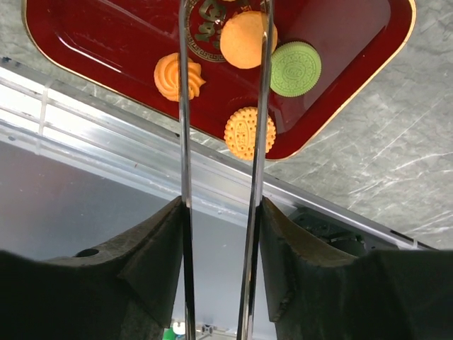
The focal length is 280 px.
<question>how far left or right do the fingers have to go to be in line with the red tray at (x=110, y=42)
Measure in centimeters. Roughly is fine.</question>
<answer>left 9 cm</answer>
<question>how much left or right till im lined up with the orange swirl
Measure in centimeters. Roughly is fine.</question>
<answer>left 5 cm</answer>
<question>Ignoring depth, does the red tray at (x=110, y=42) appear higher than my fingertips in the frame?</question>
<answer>yes</answer>
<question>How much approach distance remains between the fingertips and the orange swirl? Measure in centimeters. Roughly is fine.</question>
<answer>approx. 12 cm</answer>
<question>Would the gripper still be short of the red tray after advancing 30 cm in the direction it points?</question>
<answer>no</answer>
